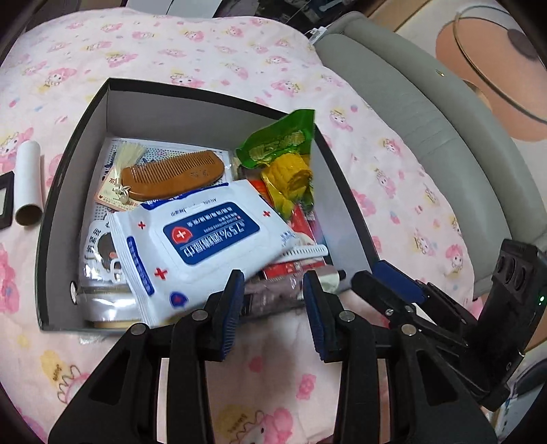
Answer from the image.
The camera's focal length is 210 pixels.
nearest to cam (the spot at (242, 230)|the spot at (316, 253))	the spot at (242, 230)
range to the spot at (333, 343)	6.5 centimetres
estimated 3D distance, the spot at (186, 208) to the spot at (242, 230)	5.3 centimetres
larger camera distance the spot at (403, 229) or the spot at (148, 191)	the spot at (403, 229)
